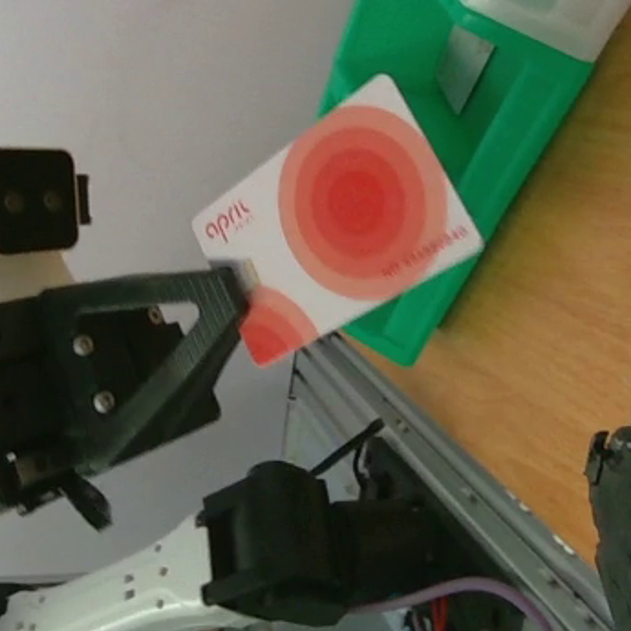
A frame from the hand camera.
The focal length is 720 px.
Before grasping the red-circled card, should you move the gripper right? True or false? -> True.
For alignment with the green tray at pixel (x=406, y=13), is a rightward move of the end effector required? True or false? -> True.
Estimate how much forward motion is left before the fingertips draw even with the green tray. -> Approx. 43.1 cm.
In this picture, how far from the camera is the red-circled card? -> Approx. 20.2 cm.
